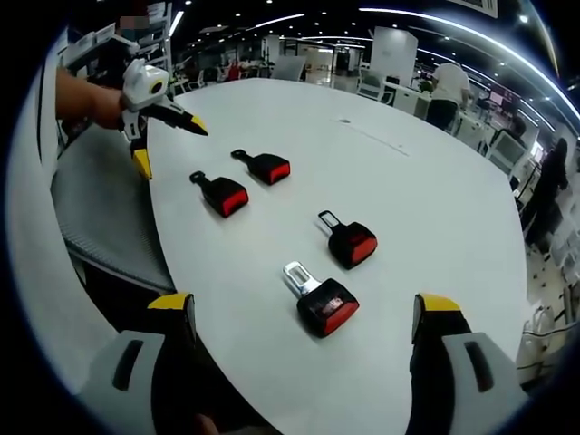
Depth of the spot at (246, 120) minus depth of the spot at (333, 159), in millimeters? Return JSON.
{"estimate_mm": 140}
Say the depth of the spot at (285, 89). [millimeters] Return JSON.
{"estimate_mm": 931}
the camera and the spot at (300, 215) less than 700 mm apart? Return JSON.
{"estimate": true}
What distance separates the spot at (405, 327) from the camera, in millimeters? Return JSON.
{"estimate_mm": 173}
